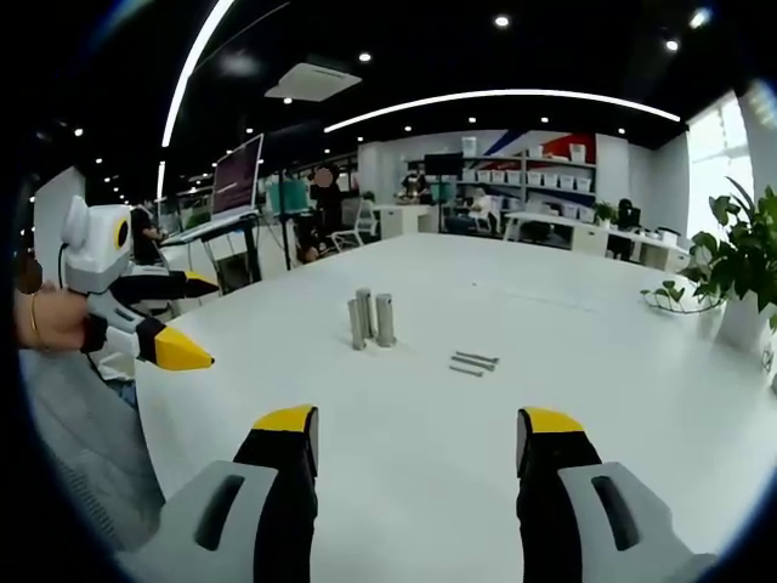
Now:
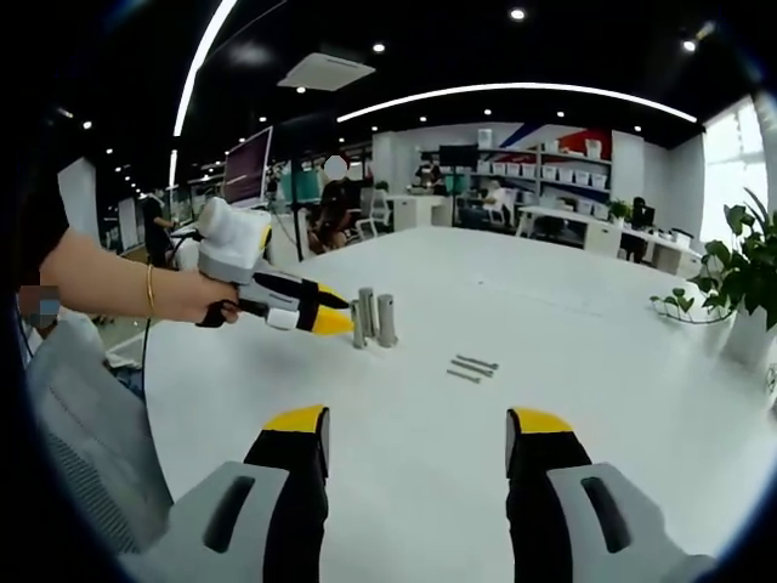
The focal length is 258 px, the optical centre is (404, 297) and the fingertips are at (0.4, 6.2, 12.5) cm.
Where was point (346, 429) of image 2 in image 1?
[338, 428]
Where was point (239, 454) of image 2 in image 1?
[230, 454]
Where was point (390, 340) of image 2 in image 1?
[389, 340]
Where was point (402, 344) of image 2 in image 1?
[401, 343]
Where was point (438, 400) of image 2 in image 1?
[442, 395]
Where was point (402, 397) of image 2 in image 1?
[405, 394]
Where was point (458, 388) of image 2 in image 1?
[459, 383]
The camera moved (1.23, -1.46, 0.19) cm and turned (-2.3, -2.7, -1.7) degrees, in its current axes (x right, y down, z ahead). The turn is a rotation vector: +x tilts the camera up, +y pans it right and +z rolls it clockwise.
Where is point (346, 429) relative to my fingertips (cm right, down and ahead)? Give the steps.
Same point in image 1: (338, 428)
Lens distortion: too large to triangulate
Estimated depth ≈ 20.5 cm
Right of the camera ≈ -5.2 cm
Down from the camera ≈ 11.8 cm
From the fingertips = (right, down, depth) - fingertips = (-5.2, 11.8, 20.5) - (0.4, 6.2, 12.5) = (-5.6, 5.6, 8.0) cm
Is that point where the fingertips would close? no
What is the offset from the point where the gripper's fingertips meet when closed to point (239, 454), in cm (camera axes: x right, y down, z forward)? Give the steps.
Same point in image 1: (230, 454)
Lens distortion: too large to triangulate
Estimated depth ≈ 16.1 cm
Right of the camera ≈ -14.6 cm
Down from the camera ≈ 14.0 cm
From the fingertips = (right, down, depth) - fingertips = (-14.6, 14.0, 16.1) - (0.4, 6.2, 12.5) = (-15.0, 7.8, 3.6) cm
Is that point where the fingertips would close? no
